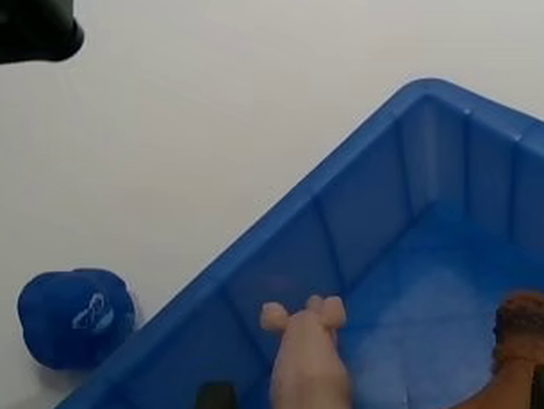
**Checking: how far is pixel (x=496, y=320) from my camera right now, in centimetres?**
26.2 cm

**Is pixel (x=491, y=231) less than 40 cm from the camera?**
Yes

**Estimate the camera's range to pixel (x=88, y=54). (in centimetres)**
45.7 cm

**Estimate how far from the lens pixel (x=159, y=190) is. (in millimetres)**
380 mm

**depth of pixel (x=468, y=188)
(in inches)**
11.8 in

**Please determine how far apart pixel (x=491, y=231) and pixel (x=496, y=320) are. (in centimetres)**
5.7 cm

